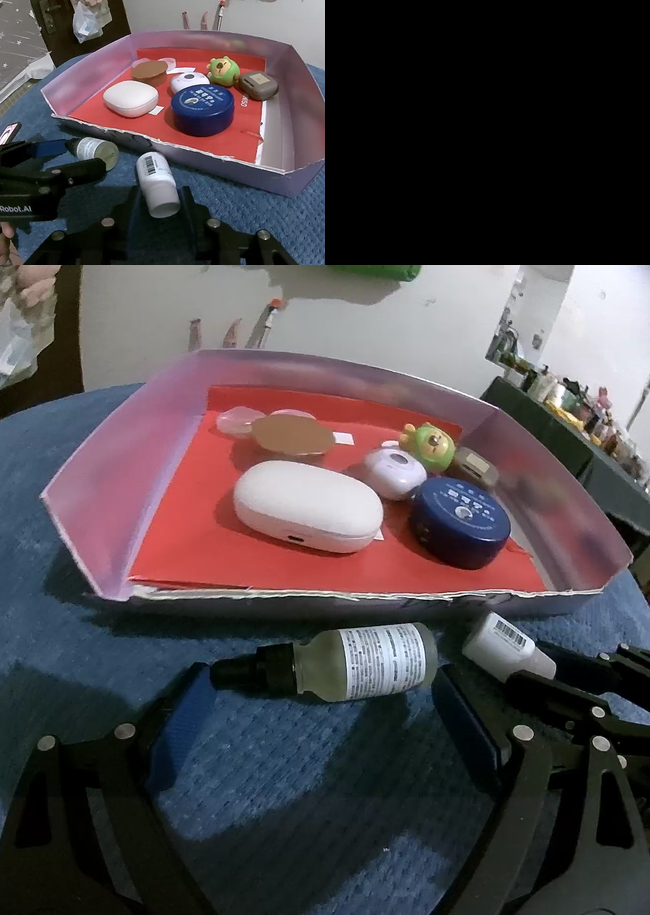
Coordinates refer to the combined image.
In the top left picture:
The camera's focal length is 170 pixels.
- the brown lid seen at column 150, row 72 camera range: 25 cm.
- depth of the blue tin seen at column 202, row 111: 15 cm.
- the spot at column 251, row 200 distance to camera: 11 cm.
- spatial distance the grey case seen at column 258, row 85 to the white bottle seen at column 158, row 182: 17 cm.
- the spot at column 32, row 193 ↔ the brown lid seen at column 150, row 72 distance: 22 cm.
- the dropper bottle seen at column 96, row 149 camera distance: 14 cm.
